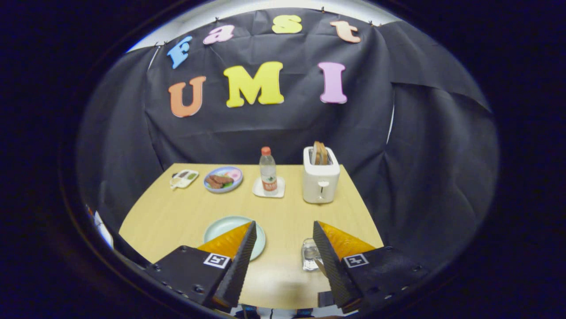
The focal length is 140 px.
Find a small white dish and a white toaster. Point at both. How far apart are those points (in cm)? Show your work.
Small white dish: pixel (258, 191), depth ≈ 60.7 cm
White toaster: pixel (321, 175), depth ≈ 45.3 cm
Offset across the image ≈ 25.5 cm
Depth offset = 60.7 - 45.3 = 15.4 cm
Distance = √(offset across the image² + depth offset²) = √(25.5² + 15.4²) = 29.8 cm
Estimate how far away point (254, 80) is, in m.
0.692
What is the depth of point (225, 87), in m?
0.705
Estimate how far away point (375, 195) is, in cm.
89.3
